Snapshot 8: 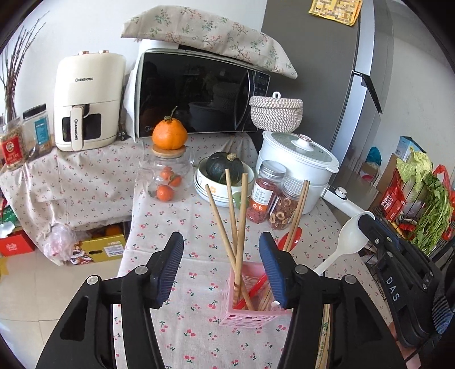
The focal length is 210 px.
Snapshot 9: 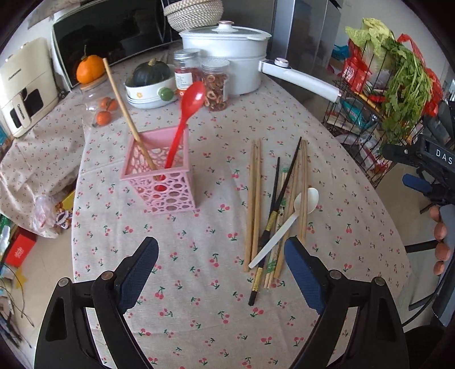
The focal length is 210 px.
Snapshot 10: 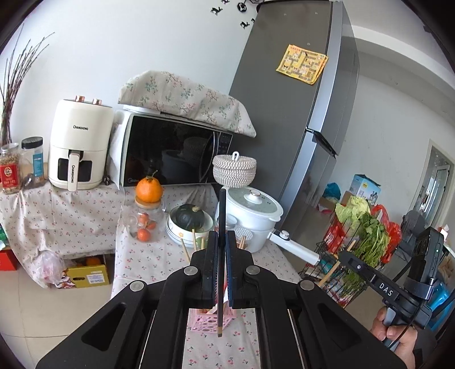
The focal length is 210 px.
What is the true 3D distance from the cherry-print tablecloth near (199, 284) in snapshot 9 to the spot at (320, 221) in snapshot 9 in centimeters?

Just about 20.5 centimetres.

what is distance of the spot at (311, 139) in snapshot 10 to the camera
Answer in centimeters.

Roughly 68.1 centimetres.

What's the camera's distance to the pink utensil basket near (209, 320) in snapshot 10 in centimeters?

That's 27.3 centimetres.

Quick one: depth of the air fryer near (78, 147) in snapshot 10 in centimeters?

Depth: 39.2 centimetres.

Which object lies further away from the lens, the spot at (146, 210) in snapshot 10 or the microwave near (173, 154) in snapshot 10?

I'd go with the microwave near (173, 154) in snapshot 10.

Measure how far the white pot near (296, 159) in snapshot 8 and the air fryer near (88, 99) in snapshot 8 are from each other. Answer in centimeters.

Approximately 55.8 centimetres.

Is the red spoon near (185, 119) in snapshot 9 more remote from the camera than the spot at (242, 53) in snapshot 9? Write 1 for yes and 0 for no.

0

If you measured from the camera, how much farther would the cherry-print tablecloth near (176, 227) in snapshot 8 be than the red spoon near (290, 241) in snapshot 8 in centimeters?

It's 16.3 centimetres farther away.

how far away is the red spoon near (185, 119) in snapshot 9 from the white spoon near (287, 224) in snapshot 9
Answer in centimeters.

I get 19.3 centimetres.

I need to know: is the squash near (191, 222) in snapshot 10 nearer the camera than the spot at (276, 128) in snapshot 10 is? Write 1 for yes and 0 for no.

1

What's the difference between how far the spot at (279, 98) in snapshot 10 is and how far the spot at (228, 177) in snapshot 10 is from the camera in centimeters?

Approximately 12.8 centimetres.

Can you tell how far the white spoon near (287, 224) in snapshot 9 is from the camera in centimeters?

About 22.7 centimetres from the camera.

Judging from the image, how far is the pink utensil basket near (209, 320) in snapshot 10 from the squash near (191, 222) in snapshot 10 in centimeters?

It comes to 32.3 centimetres.

